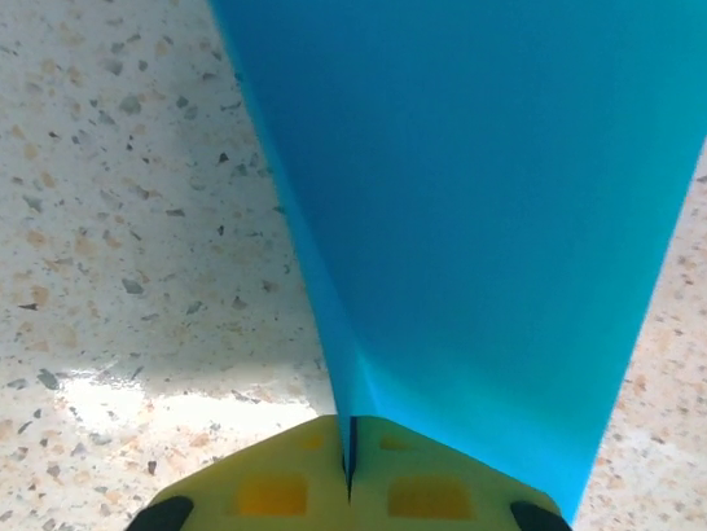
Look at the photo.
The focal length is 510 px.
Prompt: How far is pixel column 452, row 355 from me, looking through this camera?
Response: about 0.119 m

Prompt: Depth reading at pixel column 294, row 470?
Response: about 0.070 m

Prompt: What's the camera depth reading for pixel column 259, row 456?
Response: about 0.074 m

Prompt: At what distance from the camera does pixel column 452, row 112 appear?
Response: about 0.103 m

